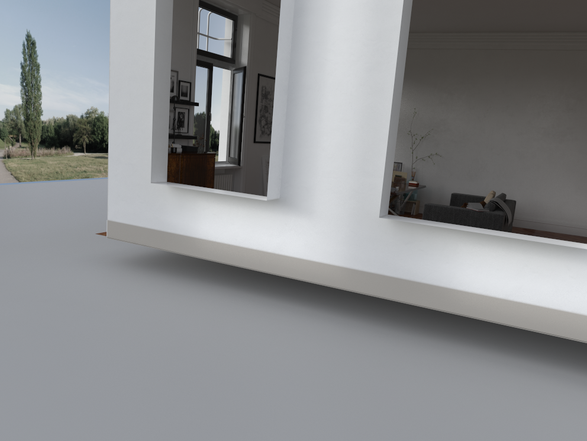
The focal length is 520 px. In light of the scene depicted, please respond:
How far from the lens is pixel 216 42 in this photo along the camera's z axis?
367 inches

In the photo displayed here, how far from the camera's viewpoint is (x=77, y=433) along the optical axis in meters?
3.42

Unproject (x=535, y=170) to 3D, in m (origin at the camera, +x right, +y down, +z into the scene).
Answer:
(5.09, -1.05, 11.00)

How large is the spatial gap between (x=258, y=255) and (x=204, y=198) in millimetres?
1002

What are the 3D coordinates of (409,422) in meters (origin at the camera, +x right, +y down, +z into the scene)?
(0.87, 1.50, 3.87)

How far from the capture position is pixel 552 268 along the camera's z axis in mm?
4793

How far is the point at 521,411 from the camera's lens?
13.7ft

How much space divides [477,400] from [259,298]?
2934mm

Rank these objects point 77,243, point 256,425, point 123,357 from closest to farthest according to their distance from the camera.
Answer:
point 256,425
point 123,357
point 77,243

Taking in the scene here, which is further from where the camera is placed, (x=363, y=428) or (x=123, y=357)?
(x=123, y=357)

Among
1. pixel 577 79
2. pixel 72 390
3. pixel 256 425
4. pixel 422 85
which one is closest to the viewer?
pixel 256 425

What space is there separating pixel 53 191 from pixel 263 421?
11.8 m

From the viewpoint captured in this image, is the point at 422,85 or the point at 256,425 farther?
the point at 422,85

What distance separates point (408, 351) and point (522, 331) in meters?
1.72

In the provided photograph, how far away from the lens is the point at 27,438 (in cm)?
333

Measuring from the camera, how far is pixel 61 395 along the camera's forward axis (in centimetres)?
388

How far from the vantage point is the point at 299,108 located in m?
5.76

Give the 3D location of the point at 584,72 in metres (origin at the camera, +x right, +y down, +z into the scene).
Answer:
(5.77, -2.93, 10.40)

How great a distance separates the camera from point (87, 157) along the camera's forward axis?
1099cm

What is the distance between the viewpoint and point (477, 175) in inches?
454

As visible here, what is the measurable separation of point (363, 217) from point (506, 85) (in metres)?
7.22

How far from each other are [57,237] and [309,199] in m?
5.03

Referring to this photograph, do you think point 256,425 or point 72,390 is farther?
point 72,390
